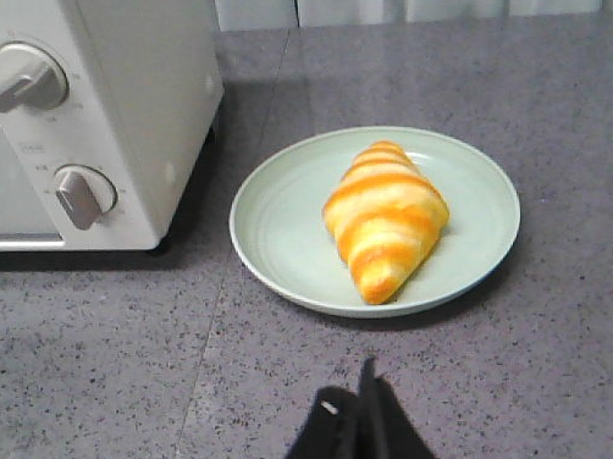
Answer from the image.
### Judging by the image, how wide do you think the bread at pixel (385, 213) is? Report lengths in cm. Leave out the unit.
7.5

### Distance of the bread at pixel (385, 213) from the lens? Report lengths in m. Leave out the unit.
0.376

